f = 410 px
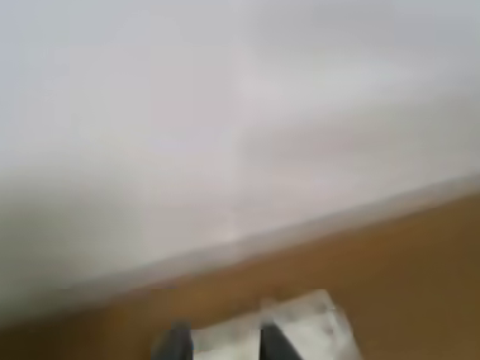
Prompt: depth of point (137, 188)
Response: Close to 416 mm.

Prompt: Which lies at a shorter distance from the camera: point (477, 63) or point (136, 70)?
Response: Point (136, 70) is closer to the camera.

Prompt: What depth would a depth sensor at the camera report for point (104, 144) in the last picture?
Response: Roughly 366 mm.

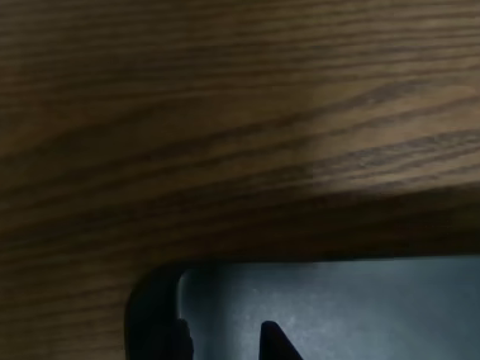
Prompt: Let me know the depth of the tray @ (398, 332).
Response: Looks like 178 mm.

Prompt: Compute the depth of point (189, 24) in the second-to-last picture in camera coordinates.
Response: It's about 322 mm away.

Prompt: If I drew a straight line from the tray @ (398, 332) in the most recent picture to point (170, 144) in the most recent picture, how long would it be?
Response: Around 130 mm, point to point.

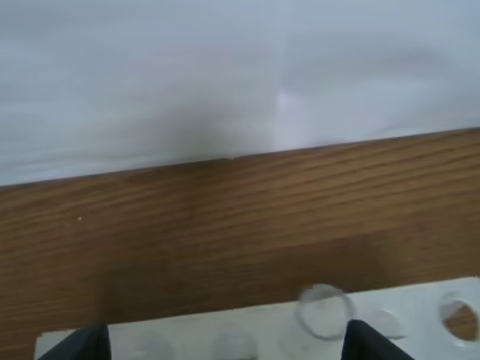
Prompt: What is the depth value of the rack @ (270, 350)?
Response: Around 156 mm.

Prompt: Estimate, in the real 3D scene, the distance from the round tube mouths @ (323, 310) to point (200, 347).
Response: Just about 51 mm.

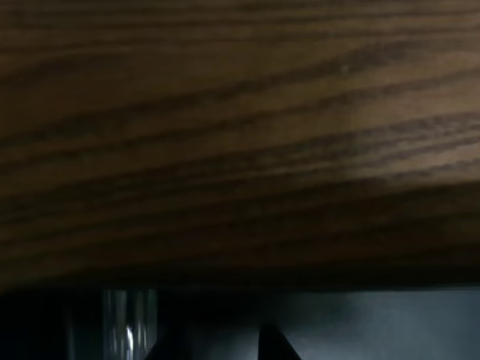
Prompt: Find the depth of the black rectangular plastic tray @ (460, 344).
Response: It's 137 mm away.

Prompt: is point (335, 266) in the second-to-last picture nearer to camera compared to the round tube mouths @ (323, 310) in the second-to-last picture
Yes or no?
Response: no

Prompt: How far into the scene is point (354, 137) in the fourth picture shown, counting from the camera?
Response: Somewhere near 137 mm.

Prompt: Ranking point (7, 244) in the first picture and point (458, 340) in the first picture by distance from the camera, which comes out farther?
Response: Point (458, 340) in the first picture.

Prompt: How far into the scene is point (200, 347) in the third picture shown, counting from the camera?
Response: Looks like 157 mm.

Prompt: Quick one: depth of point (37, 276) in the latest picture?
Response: I'd estimate 138 mm.

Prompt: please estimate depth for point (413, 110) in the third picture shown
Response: I'd estimate 308 mm.

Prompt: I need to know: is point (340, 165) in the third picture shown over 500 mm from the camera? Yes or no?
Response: no

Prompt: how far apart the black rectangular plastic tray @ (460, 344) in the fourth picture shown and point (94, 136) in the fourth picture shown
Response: Close to 141 mm.

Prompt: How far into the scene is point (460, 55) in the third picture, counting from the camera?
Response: 271 mm.

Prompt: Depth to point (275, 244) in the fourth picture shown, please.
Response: It's 137 mm away.

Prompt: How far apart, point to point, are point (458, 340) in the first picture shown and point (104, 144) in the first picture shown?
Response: Around 454 mm, point to point.

